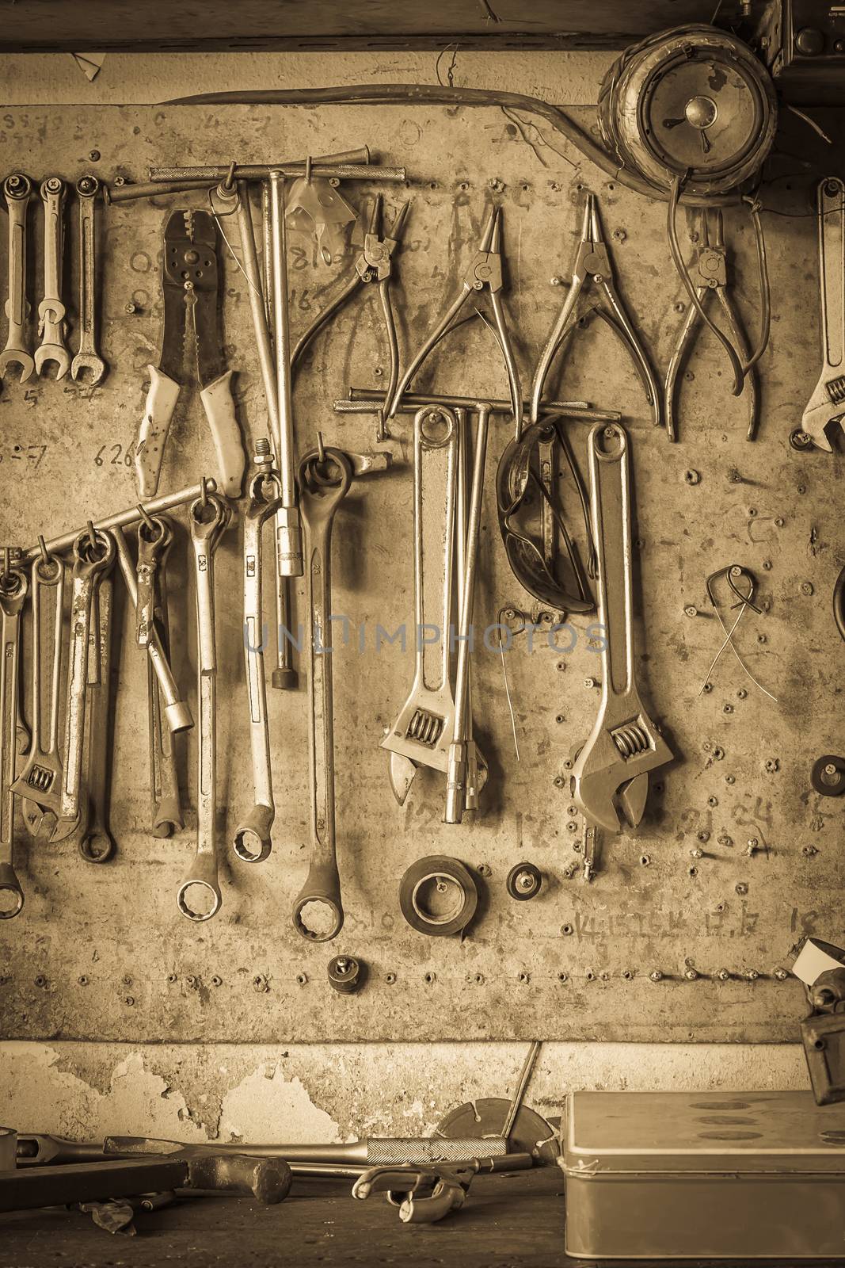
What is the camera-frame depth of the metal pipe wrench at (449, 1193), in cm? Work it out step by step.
Edges: (354, 1181), (533, 1165)
Physical size across the view ≈ 29.1 cm
Apparent size = √((533 − 354)² + (1181 − 1165)²) = 180 px
Focal length ≈ 1140 px
Distance from the camera = focal length × physical size ÷ apparent size = 1140 × 29.1 ÷ 180 = 184.3 cm
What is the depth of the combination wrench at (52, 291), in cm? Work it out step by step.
Edges: (56, 176), (56, 379)
Physical size across the view ≈ 39.8 cm
Apparent size = 379 − 176 = 203 px
Distance from the camera = focal length × physical size ÷ apparent size = 1140 × 39.8 ÷ 203 = 223.5 cm
